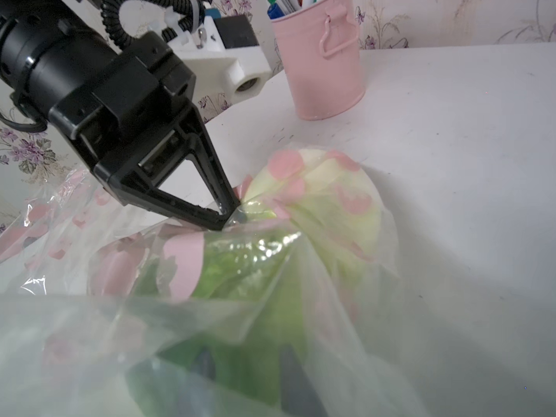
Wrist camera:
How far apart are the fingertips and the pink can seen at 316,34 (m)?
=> 0.306
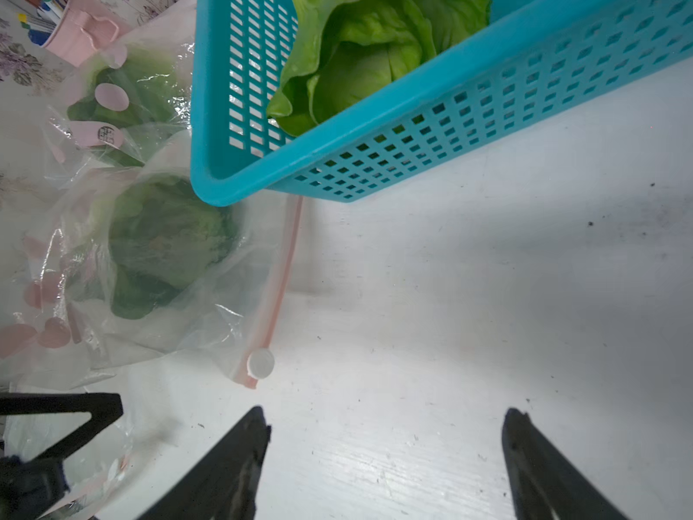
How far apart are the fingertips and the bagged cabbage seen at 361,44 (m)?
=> 0.181
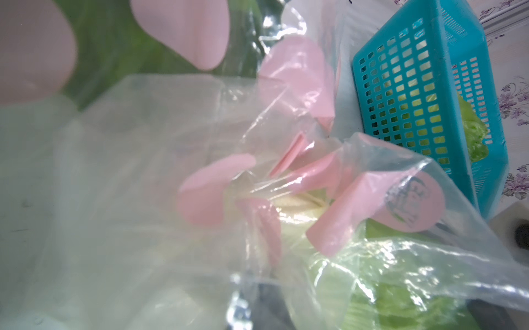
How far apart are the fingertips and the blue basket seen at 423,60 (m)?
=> 0.236
